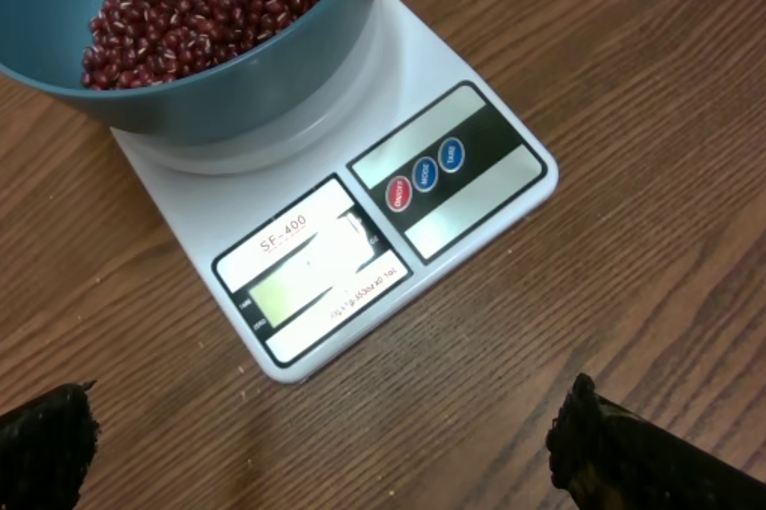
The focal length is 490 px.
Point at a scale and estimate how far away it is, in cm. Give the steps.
Pixel: (328, 209)
Opposite edges: (194, 265), (475, 75)
Apparent size = √((475 - 194)² + (265 - 75)²) = 339 px
Real size ≈ 15.1 cm
Depth = focal length · real size / apparent size = 490 · 15.1 / 339 = 21.8 cm
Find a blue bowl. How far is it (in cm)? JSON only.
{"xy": [21, 8], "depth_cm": 19.9}
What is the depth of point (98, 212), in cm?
25.2
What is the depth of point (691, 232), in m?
0.204
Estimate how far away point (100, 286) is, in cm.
23.8
